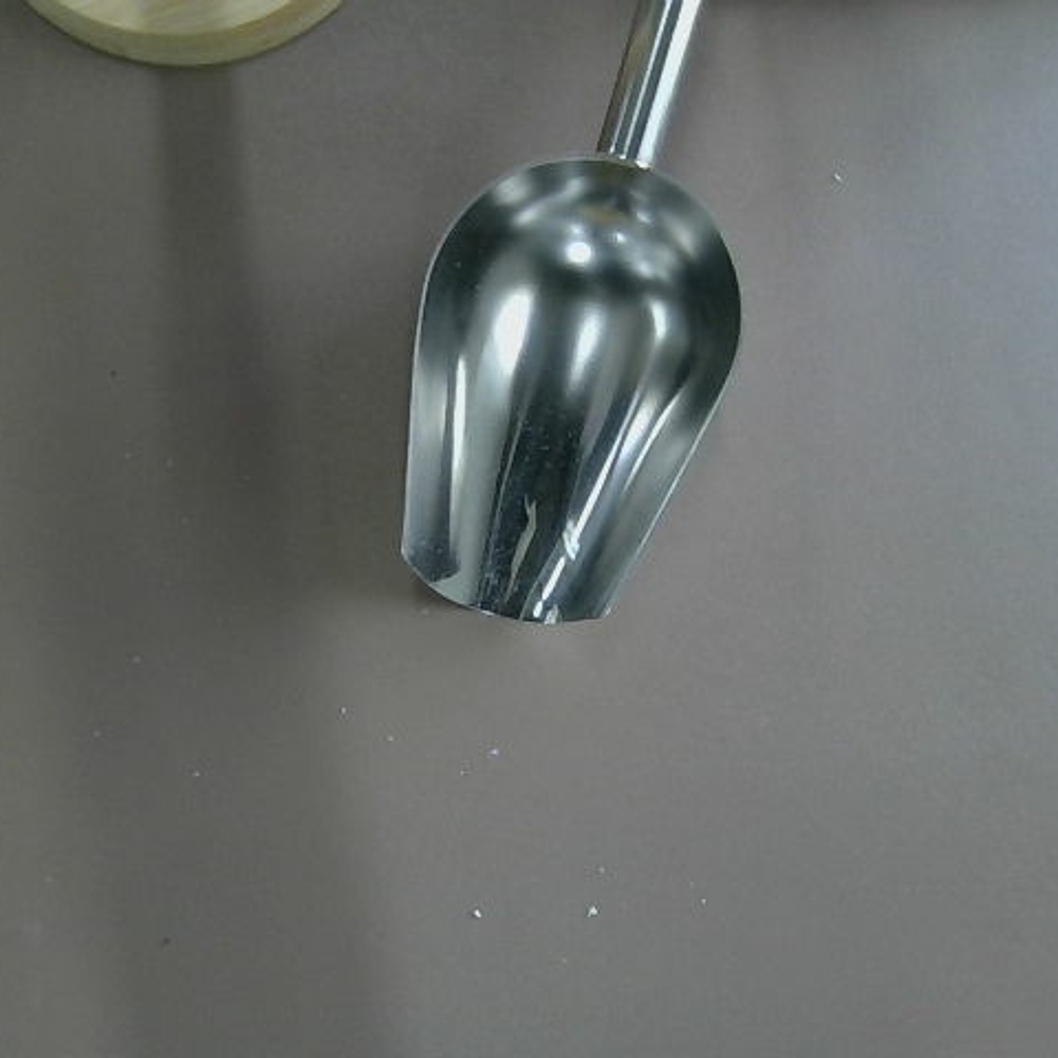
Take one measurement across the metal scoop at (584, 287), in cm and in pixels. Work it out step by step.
Actual span: about 16.2 cm
Endpoints: (537, 619), (611, 102)
Apparent span = sqrt((611 - 537)^2 + (619 - 102)^2) = 522 px
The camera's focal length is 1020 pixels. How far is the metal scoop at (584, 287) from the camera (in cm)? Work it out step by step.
Depth = focal length * actual span / apparent span = 1020 * 16.2 / 522 = 31.7 cm
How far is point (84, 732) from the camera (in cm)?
34.6
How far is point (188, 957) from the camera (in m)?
0.35
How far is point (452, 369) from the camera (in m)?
0.32
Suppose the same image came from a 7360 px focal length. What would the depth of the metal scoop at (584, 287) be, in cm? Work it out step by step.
Depth = focal length * actual span / apparent span = 7360 * 16.2 / 522 = 228.4 cm
